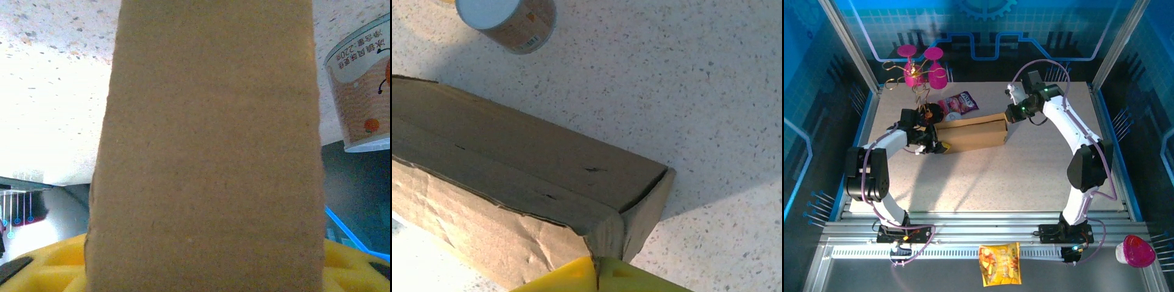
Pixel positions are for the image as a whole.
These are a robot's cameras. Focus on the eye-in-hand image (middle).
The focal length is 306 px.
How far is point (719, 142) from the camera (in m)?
0.260
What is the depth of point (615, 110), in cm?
29.1
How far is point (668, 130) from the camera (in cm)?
27.4
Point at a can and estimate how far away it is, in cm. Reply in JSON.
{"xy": [506, 2], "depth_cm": 26.6}
